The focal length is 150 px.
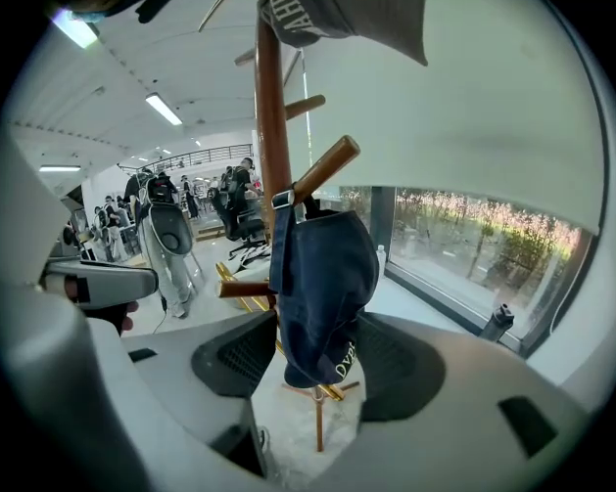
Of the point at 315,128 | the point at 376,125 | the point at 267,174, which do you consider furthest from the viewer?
the point at 315,128

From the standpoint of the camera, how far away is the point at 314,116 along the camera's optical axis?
1.045 m

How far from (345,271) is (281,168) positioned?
0.117 m

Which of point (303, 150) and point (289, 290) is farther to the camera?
point (303, 150)

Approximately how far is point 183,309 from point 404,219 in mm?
2028

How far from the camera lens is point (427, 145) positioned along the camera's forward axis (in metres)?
0.378

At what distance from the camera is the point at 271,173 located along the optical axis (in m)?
0.140

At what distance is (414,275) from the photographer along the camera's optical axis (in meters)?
0.761

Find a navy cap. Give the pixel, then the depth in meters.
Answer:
(324, 289), 0.092 meters

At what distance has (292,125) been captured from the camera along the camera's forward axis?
1.580 m

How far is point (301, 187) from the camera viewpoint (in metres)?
0.113

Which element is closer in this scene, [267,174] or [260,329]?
[260,329]

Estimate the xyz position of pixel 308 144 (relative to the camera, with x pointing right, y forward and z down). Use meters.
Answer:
(0.005, 1.283, -1.007)

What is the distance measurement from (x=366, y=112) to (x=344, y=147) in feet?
2.751

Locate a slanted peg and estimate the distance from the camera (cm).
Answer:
[326,168], 10.2 cm

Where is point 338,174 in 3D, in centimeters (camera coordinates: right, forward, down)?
(21.3, 96.5, -50.4)

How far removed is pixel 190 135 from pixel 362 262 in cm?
449.2

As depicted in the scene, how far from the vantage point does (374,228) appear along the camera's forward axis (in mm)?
814

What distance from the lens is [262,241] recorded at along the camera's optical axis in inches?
99.56

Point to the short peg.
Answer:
(239, 289)
